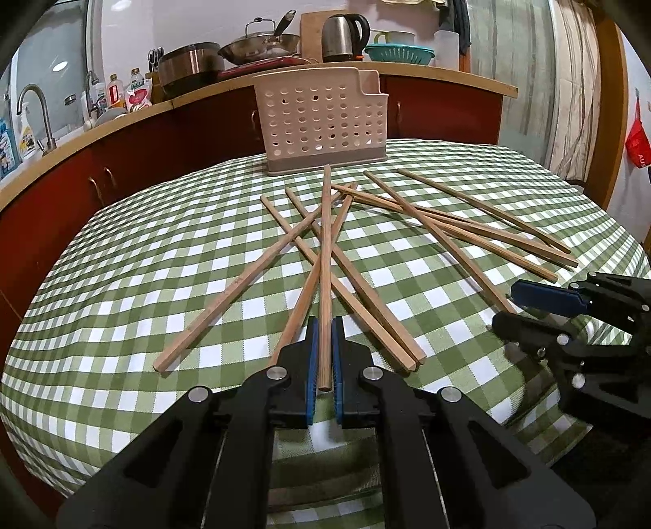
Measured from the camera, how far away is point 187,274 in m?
0.18

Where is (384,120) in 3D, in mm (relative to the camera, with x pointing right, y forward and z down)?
(84, 313, -206)

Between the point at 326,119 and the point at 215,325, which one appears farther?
the point at 326,119

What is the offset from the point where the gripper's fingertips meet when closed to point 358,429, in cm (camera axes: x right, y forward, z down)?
(1.4, -3.8, 3.9)

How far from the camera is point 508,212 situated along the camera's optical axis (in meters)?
0.23

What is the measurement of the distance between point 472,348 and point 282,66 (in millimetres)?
916

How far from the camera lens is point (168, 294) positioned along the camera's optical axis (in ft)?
0.54

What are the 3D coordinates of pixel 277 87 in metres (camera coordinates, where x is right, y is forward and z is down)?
(-0.060, 0.250, -0.216)

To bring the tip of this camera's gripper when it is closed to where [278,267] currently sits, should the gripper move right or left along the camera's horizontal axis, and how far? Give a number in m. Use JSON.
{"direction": "left", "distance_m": 0.035}

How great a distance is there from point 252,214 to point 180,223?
91 mm

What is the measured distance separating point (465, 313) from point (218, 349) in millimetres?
150

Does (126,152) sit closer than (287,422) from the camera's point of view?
No

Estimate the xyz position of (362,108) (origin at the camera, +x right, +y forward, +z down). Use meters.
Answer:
(0.049, 0.290, -0.208)

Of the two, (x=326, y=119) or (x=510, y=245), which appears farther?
(x=326, y=119)

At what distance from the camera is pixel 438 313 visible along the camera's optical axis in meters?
0.14

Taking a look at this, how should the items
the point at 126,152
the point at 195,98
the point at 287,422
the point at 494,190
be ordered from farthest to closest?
the point at 195,98 → the point at 126,152 → the point at 494,190 → the point at 287,422

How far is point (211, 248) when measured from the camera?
0.21 meters

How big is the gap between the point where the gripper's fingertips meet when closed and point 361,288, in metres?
0.04

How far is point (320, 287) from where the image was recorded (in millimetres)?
151

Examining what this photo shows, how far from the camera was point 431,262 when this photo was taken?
172mm

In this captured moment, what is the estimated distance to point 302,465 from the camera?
3.17 inches

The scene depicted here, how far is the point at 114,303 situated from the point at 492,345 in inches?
10.99

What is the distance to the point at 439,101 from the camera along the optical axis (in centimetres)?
54.2

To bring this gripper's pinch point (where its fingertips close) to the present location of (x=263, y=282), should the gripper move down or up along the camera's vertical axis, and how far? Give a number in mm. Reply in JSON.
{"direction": "up", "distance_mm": 22}

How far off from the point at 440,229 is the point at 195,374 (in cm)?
21.0

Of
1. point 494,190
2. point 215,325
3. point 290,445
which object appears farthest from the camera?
point 494,190

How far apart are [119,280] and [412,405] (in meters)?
0.25
